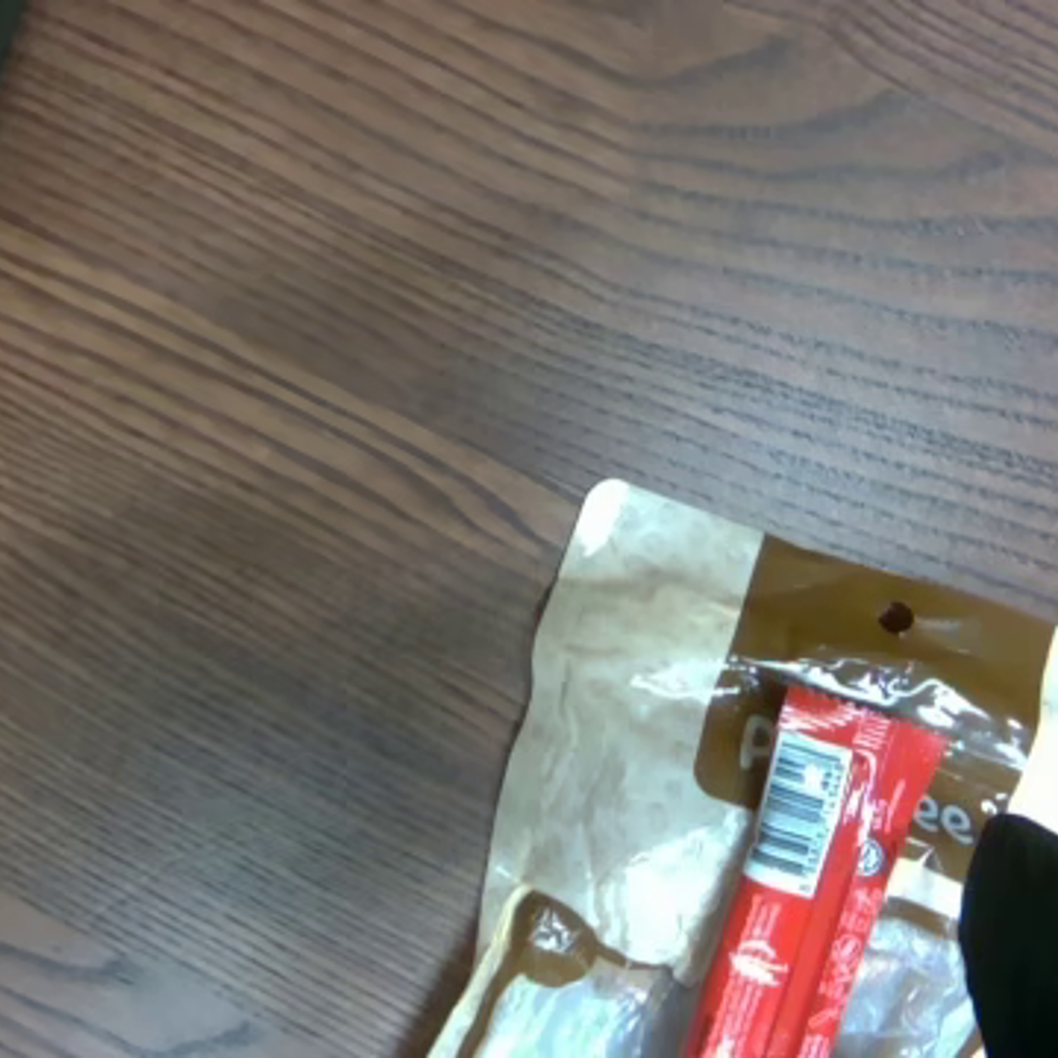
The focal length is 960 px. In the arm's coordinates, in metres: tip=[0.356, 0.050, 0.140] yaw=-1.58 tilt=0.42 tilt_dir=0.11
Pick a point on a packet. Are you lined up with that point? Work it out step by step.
Packet: at (706, 615)
Going straight down, the gripper lands at: (471, 642)
Error right in the image ≈ 0.057 m
Error up in the image ≈ 0.008 m
Image right, in the arm's axes = (cos(yaw), sin(yaw)) = (cos(-1.58), sin(-1.58)) = (-0.009, -1.000)
Image up, in the arm's axes = (-sin(yaw), cos(yaw)) = (1.000, -0.009)
Move = error right × image right + error up × image up = 0.057 × (-0.009, -1.000) + 0.008 × (1.000, -0.009) = (0.007, -0.057) m
Target = tip + move = (0.356, 0.050) + (0.007, -0.057) = (0.363, -0.007) m
Distance to move = √(0.007² + (-0.057)²) = 0.057 m
Lined up (within 0.02 m)? 0.057 ≥ 0.02, so no
